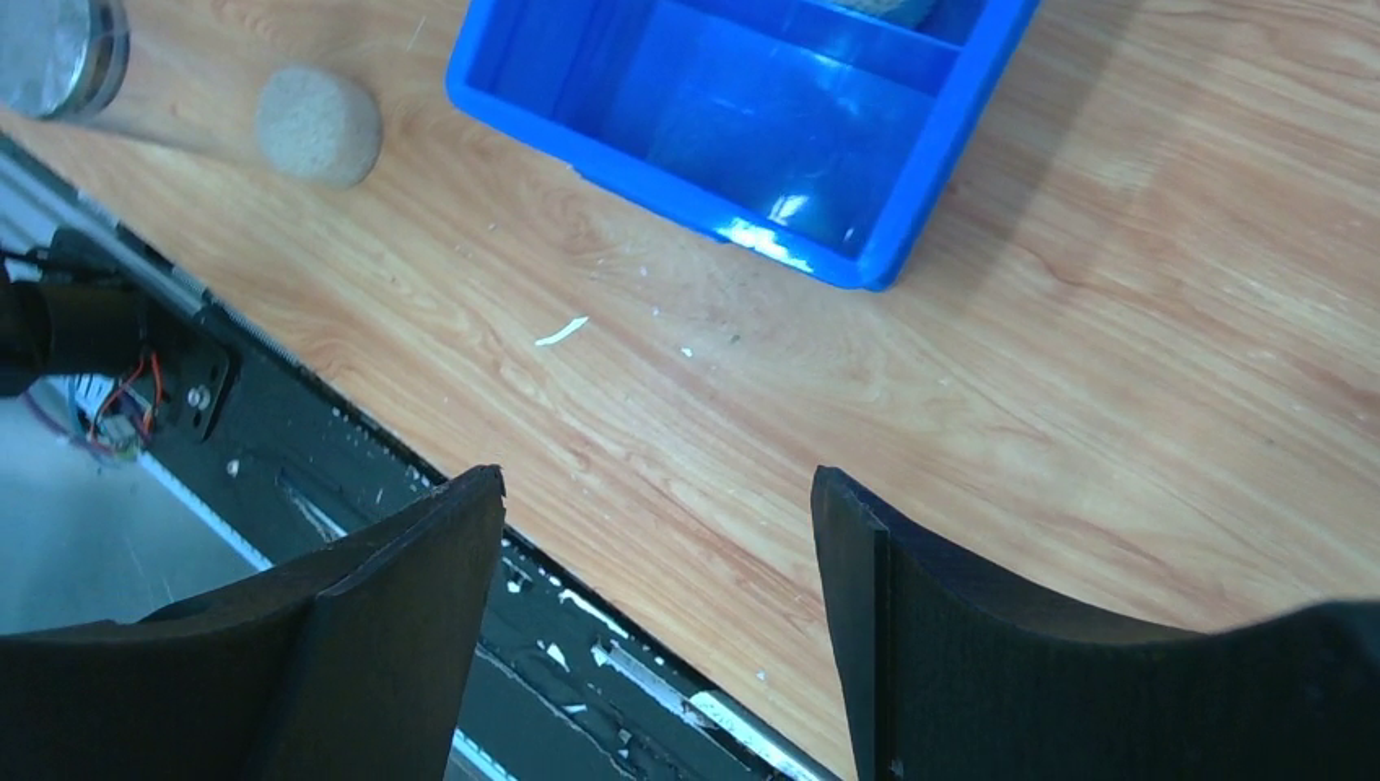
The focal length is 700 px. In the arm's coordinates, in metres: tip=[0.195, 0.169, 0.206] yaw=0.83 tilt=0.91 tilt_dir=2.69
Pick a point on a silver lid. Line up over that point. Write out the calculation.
Silver lid: pixel (64, 36)
Spot straight below the gripper: (811, 424)
Gap right in the image ~ -0.262 m
Gap up in the image ~ 0.153 m
Image right, in the arm's axes = (cos(yaw), sin(yaw)) = (cos(0.83), sin(0.83)) = (0.675, 0.738)
Image up, in the arm's axes = (-sin(yaw), cos(yaw)) = (-0.738, 0.675)
Move = gap right * image right + gap up * image up = -0.262 * (0.675, 0.738) + 0.153 * (-0.738, 0.675) = (-0.290, -0.090) m
Goal = tip + move = (0.195, 0.169) + (-0.290, -0.090) = (-0.095, 0.079) m
Distance to move = sqrt((-0.290)**2 + (-0.090)**2) = 0.304 m
Already lined up (within 0.02 m)? 0.304 >= 0.02, so no
